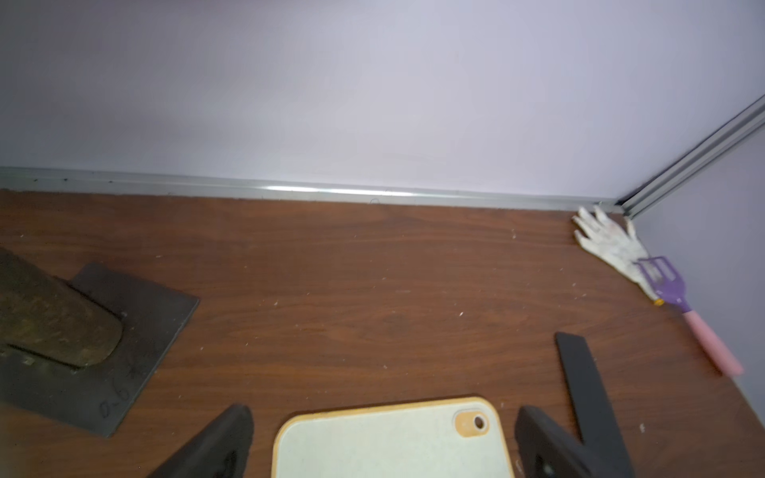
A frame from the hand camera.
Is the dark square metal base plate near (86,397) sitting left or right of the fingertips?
Should be left.
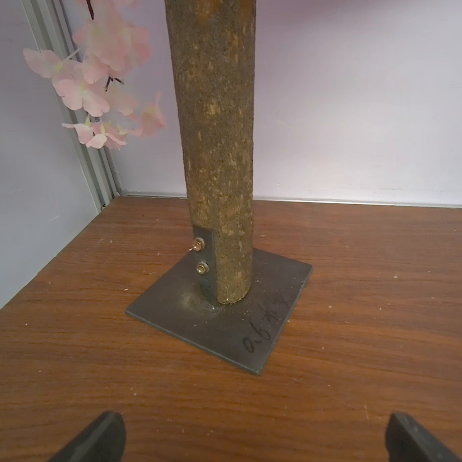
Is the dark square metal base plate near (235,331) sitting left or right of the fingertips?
Should be left.
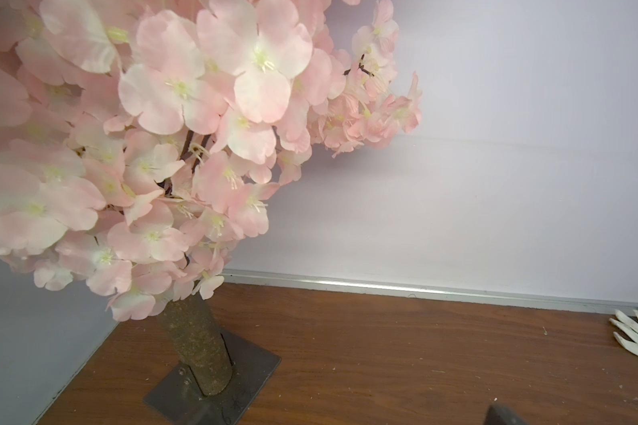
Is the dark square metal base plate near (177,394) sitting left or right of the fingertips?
Should be left.
